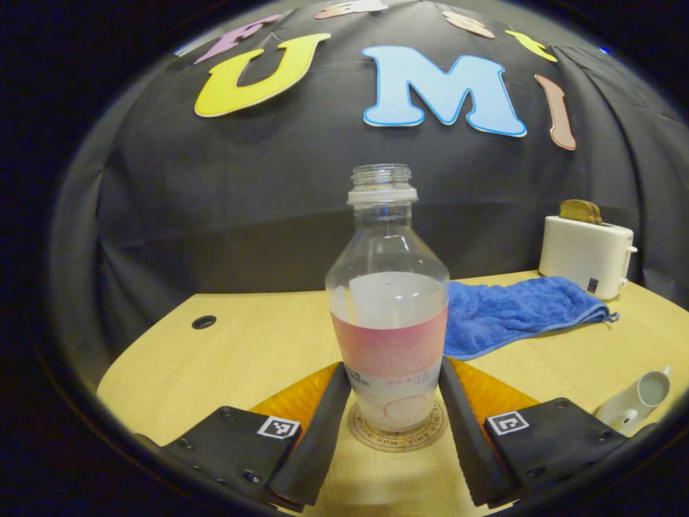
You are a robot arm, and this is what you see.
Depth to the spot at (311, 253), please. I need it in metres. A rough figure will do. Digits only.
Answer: 0.47
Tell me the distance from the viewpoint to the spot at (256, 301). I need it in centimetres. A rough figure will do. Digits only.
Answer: 46
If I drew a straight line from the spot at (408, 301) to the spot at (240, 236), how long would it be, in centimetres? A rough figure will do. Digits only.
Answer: 45
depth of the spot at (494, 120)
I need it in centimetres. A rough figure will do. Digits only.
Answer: 35
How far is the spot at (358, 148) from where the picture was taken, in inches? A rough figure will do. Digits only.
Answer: 16
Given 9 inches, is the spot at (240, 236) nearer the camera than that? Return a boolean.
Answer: false
